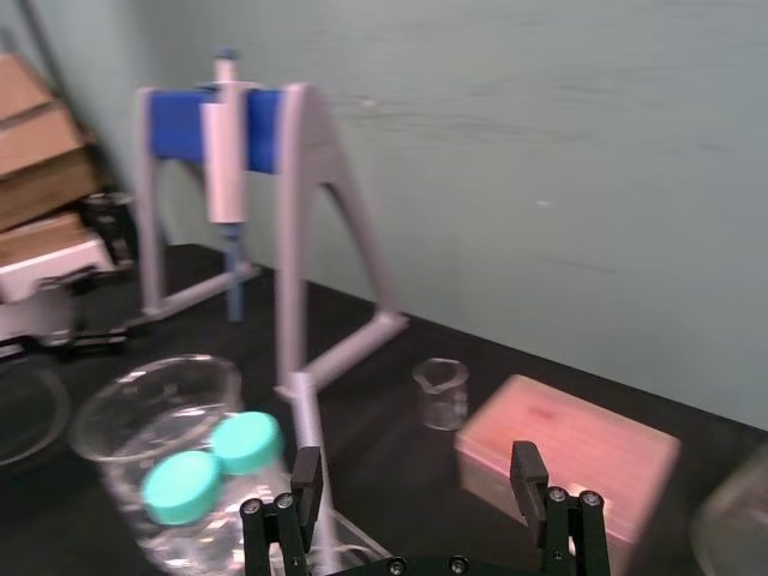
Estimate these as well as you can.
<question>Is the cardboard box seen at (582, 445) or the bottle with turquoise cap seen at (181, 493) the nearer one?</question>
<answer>The bottle with turquoise cap</answer>
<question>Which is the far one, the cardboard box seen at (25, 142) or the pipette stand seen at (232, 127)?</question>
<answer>The cardboard box</answer>
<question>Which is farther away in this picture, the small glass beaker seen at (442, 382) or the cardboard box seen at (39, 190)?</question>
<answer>The cardboard box</answer>
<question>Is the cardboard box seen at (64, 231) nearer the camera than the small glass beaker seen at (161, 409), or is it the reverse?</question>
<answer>The small glass beaker</answer>
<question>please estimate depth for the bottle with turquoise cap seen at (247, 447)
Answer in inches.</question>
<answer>10 inches</answer>
